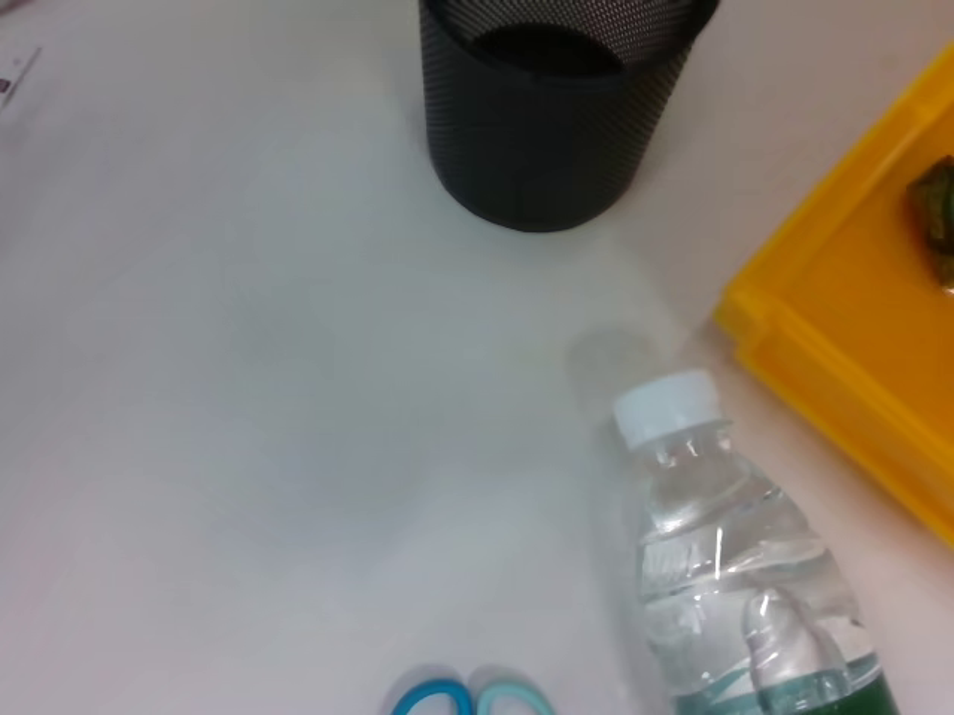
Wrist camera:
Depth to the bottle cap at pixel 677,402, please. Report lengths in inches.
10.6 in or so.
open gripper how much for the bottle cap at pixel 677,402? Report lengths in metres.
I'd put it at 0.016 m.
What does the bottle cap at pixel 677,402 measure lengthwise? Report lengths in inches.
1.3 in.
